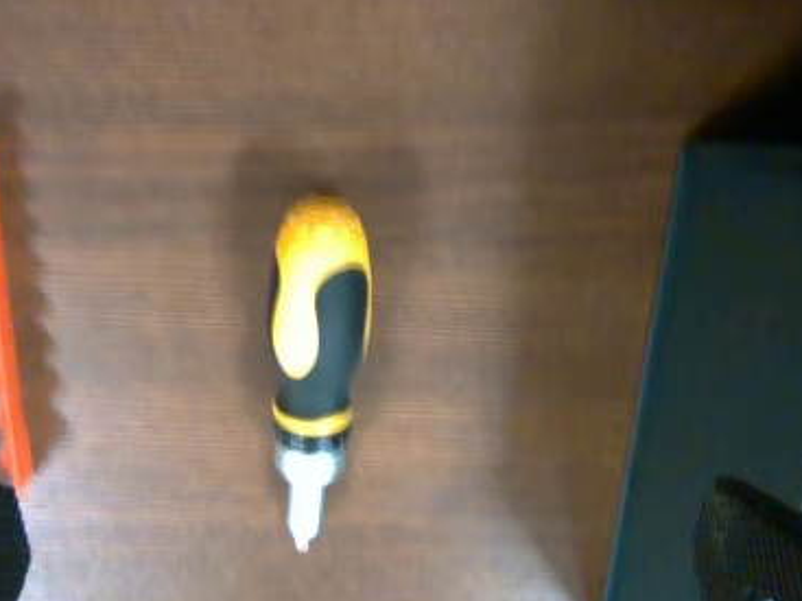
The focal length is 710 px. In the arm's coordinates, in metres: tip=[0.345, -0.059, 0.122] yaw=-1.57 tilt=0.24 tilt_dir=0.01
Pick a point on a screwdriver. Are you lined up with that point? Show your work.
Screwdriver: at (322, 280)
Spot straight below the gripper: (363, 307)
Offset right in the image ≈ -0.012 m
Offset up in the image ≈ 0.008 m
Image right, in the arm's axes = (cos(yaw), sin(yaw)) = (cos(-1.57), sin(-1.57)) = (0.001, -1.000)
Image up, in the arm's axes = (-sin(yaw), cos(yaw)) = (1.000, 0.001)
Move = offset right × image right + offset up × image up = -0.012 × (0.001, -1.000) + 0.008 × (1.000, 0.001) = (0.008, 0.012) m
New position = tip + move = (0.345, -0.059) + (0.008, 0.012) = (0.353, -0.047) m
Distance to move = √(0.008² + 0.012²) = 0.014 m
Lined up (within 0.02 m)? 0.014 < 0.02, so yes
